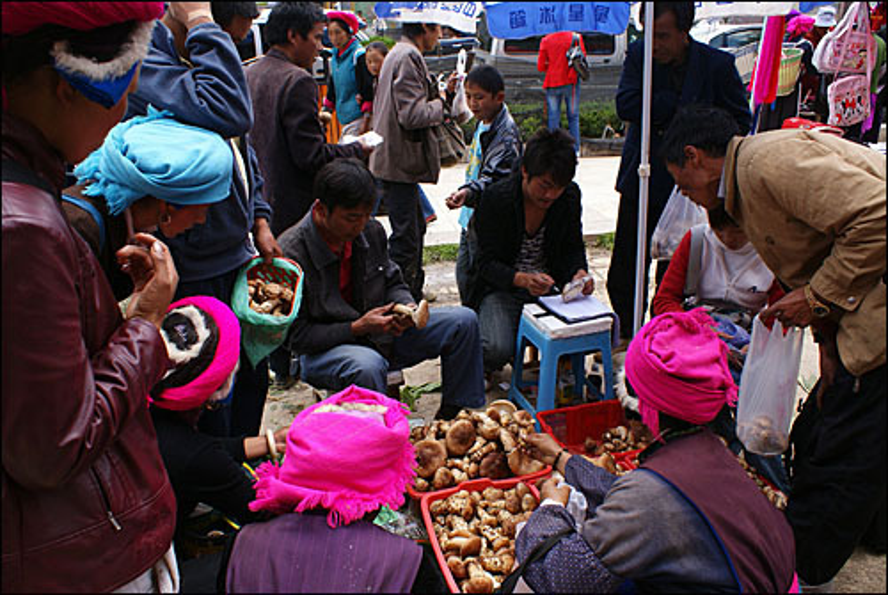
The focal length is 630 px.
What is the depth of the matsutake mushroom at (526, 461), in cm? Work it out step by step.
Endpoints: (507, 463), (543, 463)
True size ≈ 16.1 cm
Size in pixels = 543 − 507 = 36 px
Distance = focal length × true size ÷ size in pixels = 630 × 16.1 ÷ 36 = 281.8 cm
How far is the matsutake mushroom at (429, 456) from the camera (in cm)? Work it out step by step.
Endpoints: (429, 439), (429, 478)
True size ≈ 17.8 cm
Size in pixels = 478 − 439 = 39 px
Distance = focal length × true size ÷ size in pixels = 630 × 17.8 ÷ 39 = 287.5 cm
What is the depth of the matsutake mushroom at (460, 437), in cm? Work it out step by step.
Endpoints: (460, 419), (460, 455)
True size ≈ 16.9 cm
Size in pixels = 455 − 419 = 36 px
Distance = focal length × true size ÷ size in pixels = 630 × 16.9 ÷ 36 = 295.8 cm
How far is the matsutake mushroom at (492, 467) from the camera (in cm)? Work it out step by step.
Endpoints: (478, 472), (510, 472)
True size ≈ 14.6 cm
Size in pixels = 510 − 478 = 32 px
Distance = focal length × true size ÷ size in pixels = 630 × 14.6 ÷ 32 = 287.4 cm
